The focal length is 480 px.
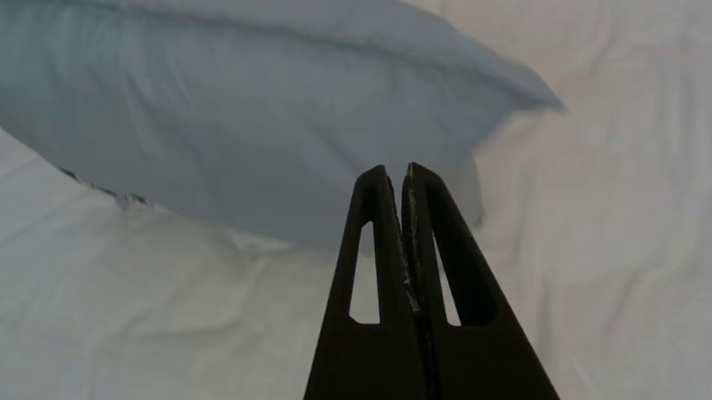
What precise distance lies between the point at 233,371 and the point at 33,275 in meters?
0.303

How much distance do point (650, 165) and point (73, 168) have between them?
0.589 m

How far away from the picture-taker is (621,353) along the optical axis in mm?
438

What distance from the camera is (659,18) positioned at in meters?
0.597

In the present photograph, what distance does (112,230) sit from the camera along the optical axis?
61.4cm

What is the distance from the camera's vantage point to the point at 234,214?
1.377 ft

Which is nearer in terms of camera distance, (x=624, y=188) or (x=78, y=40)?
(x=78, y=40)

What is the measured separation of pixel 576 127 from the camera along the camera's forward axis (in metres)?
0.551

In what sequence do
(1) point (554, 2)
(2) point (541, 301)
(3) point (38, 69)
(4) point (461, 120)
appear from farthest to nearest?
(1) point (554, 2) > (2) point (541, 301) > (3) point (38, 69) > (4) point (461, 120)

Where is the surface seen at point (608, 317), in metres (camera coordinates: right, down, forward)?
(0.241, 0.112, 0.454)

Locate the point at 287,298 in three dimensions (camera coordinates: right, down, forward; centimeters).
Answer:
(-7.4, 10.7, 52.7)

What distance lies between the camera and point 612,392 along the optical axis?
42.5 cm

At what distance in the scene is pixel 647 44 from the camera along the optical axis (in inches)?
22.94

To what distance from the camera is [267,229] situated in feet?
1.377

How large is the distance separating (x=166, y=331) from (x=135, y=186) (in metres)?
0.184

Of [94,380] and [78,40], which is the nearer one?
[78,40]

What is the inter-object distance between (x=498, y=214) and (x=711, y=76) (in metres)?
0.304

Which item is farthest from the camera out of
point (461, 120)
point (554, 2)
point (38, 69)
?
point (554, 2)

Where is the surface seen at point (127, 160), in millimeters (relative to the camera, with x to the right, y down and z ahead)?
(-195, -33, 417)

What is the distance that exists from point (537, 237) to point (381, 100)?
297 millimetres

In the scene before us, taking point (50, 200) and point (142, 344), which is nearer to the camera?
point (142, 344)

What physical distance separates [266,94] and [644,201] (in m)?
0.411

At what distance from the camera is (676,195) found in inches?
19.43
